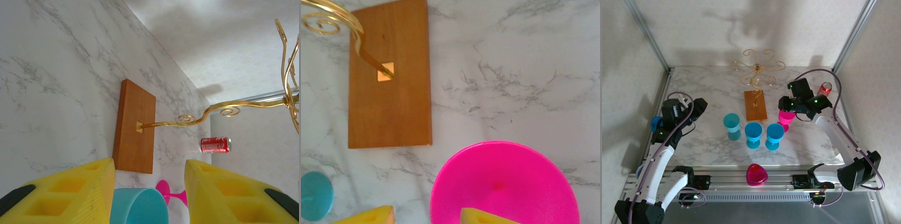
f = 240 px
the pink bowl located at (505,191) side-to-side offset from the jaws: Right by 5 cm.
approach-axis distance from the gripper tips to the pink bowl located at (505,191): 5 cm.
